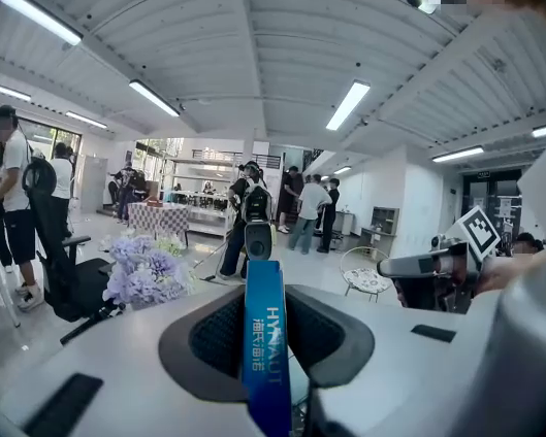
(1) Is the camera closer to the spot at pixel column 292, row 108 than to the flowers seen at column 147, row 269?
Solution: No.
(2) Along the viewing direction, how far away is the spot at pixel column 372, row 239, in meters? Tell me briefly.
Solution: The camera is 3.51 metres from the spot at pixel column 372, row 239.
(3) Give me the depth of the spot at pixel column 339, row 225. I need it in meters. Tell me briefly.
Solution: It's roughly 5.24 metres from the lens.
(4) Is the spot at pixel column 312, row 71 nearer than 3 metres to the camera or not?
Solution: Yes.
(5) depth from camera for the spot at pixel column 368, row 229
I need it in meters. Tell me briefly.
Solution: It's 3.68 metres away.
